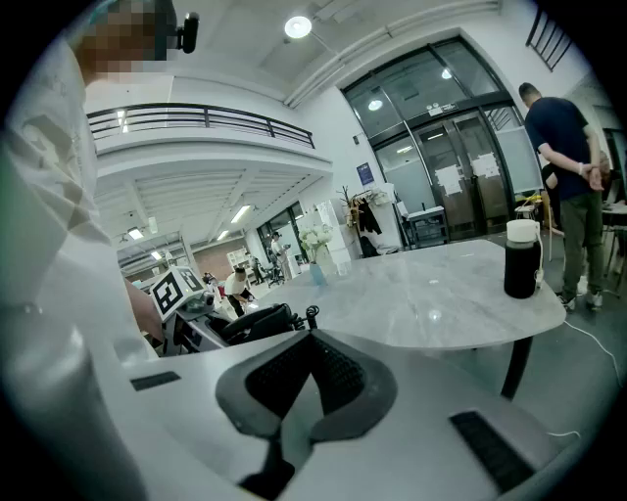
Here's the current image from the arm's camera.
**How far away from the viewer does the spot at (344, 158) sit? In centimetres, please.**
Around 287.2 centimetres.

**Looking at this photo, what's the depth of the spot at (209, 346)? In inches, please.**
Looks like 6.4 inches.

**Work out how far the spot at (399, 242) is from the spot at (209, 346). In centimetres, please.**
Just about 319.0 centimetres.

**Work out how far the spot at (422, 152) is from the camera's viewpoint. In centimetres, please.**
It's roughly 218.3 centimetres from the lens.

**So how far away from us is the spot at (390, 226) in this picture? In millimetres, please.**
2750 millimetres, roughly.

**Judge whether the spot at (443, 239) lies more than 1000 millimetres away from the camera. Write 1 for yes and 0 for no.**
1

